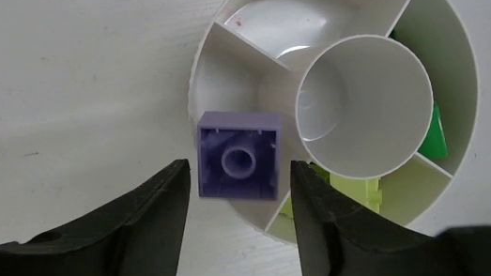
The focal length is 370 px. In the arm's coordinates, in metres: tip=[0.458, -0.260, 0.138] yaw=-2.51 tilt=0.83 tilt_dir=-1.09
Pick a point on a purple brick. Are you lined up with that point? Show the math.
Purple brick: at (239, 155)
Where the gripper would land if lowered vertically: (238, 168)
Error right in the picture: about 0.000 m
Error up in the picture: about 0.006 m
Picture right, in the arm's axes = (cos(yaw), sin(yaw)) = (cos(-2.51), sin(-2.51)) = (-0.807, -0.590)
Picture up, in the arm's axes = (-sin(yaw), cos(yaw)) = (0.590, -0.807)
Move = error right * picture right + error up * picture up = 0.000 * (-0.807, -0.590) + 0.006 * (0.590, -0.807) = (0.004, -0.005) m
Target = tip + move = (0.458, -0.260) + (0.004, -0.005) = (0.462, -0.265) m
Distance to move = sqrt(0.004^2 + (-0.005)^2) = 0.006 m
Lined up (within 0.02 m)? 0.006 < 0.02, so yes
